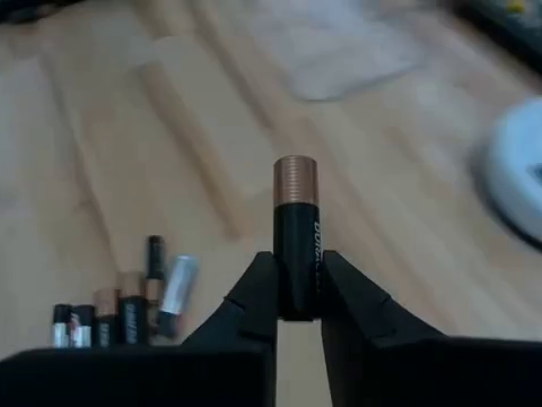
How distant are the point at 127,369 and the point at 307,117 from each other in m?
0.284

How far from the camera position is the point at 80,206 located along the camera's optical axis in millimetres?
252

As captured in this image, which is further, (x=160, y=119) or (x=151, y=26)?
(x=151, y=26)

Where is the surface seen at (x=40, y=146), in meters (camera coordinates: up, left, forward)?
(0.045, 0.181, 0.279)

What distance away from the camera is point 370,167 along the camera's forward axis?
0.278 metres

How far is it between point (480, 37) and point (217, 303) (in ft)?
1.160

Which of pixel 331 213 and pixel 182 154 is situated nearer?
pixel 331 213

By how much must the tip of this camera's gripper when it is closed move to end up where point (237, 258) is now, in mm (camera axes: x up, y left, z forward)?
(-16, 28, 127)

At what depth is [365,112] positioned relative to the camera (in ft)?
1.008

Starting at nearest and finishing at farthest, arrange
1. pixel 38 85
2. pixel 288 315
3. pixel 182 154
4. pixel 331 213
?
pixel 288 315
pixel 331 213
pixel 182 154
pixel 38 85

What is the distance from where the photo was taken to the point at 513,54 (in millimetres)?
348

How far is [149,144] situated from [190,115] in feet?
0.136

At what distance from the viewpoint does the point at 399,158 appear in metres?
0.283

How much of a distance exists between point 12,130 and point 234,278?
223 millimetres

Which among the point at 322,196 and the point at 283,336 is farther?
the point at 322,196

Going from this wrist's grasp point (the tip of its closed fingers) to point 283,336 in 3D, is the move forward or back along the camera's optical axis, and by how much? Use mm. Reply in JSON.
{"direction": "forward", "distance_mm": 102}

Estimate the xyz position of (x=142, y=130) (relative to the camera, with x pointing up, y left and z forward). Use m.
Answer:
(0.058, 0.103, 0.290)

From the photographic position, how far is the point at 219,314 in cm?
6.8

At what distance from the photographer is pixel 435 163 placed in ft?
0.923

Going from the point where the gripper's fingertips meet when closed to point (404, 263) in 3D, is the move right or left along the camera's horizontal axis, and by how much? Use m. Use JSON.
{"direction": "right", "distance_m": 0.079}

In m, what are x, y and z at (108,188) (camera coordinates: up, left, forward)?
(0.011, 0.118, 0.261)

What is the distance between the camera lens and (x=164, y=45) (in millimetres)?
346

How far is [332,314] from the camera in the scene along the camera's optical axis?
3.21 inches

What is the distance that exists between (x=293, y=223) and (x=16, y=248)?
22.2 centimetres

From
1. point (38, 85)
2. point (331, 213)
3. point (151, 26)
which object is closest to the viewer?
point (331, 213)

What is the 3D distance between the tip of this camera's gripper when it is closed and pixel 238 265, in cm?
12.8

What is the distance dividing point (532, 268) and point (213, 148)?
0.756 feet
